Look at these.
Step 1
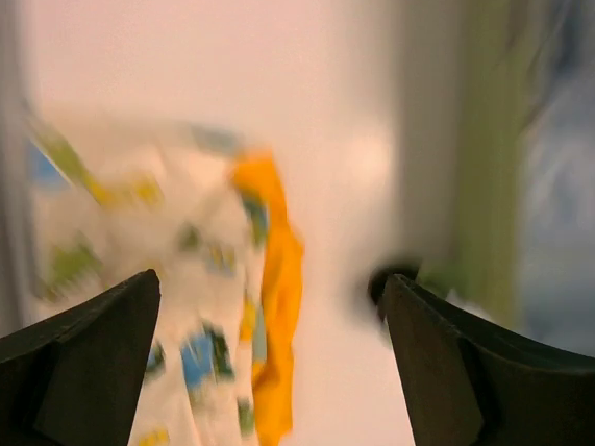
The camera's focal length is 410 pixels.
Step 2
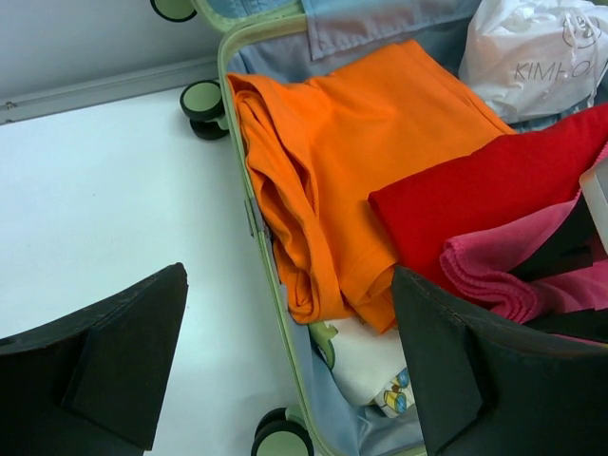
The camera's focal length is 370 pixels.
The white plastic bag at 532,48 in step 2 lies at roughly 14.2 in from the camera.
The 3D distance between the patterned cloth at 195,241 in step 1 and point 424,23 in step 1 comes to 9.2 in.
